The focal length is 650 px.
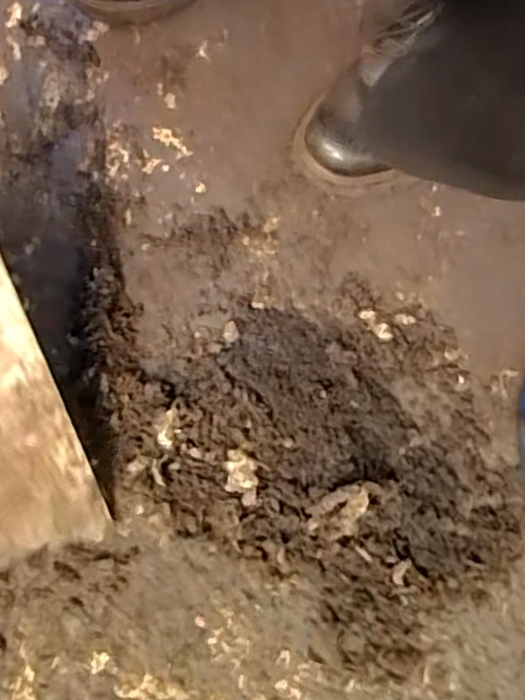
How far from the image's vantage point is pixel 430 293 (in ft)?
1.787

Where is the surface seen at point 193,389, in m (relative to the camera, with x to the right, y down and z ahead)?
(-0.056, 0.028, 0.525)

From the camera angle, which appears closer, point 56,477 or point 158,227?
point 56,477

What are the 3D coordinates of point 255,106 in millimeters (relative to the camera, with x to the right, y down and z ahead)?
(-7, -223, 568)

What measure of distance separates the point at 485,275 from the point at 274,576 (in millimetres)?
291

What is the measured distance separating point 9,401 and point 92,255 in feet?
0.488

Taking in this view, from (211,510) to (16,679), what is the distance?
7.37 inches

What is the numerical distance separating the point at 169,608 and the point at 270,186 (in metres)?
0.344

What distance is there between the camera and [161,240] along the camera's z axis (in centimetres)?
55.0

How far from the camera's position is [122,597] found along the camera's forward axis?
0.513 metres

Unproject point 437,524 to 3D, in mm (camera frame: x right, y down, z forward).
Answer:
(128, 125, 511)

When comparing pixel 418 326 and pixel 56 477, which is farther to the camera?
pixel 418 326

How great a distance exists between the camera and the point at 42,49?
1.880 ft

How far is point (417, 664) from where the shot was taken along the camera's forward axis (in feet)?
1.664

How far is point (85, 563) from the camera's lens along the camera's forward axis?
51.6 centimetres

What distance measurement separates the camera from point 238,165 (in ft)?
1.833

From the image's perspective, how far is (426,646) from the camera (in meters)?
0.510

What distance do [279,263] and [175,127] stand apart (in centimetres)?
15.7

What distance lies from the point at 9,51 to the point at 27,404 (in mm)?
350

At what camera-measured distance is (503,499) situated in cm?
52.0
